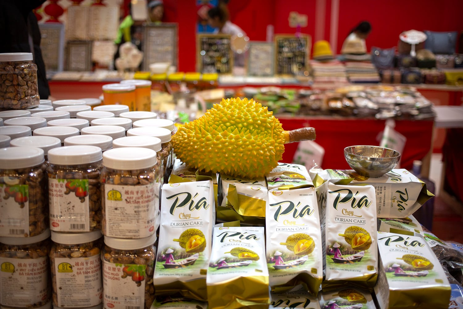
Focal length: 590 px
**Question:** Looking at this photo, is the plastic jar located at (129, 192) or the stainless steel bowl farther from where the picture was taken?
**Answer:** the stainless steel bowl

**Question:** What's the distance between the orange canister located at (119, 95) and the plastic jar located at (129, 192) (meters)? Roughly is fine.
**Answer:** 0.53 meters

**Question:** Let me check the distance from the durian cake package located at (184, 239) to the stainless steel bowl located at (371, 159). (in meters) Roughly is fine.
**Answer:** 0.41 meters

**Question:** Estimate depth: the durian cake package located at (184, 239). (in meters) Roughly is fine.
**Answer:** 1.07 meters

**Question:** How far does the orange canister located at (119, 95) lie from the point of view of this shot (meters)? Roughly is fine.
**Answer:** 1.46 meters

